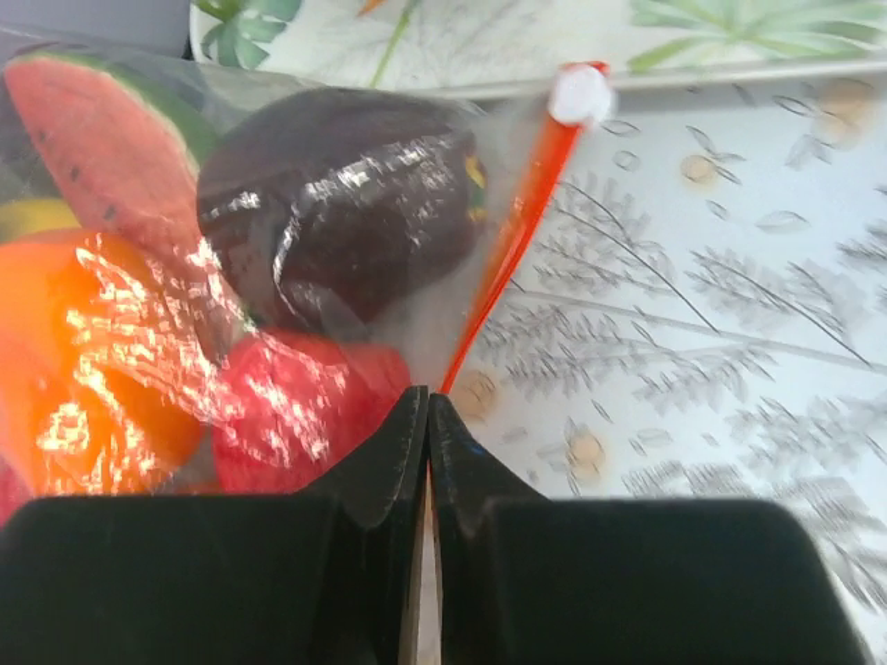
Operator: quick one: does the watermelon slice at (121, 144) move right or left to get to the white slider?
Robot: right
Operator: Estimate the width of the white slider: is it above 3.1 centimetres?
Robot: No
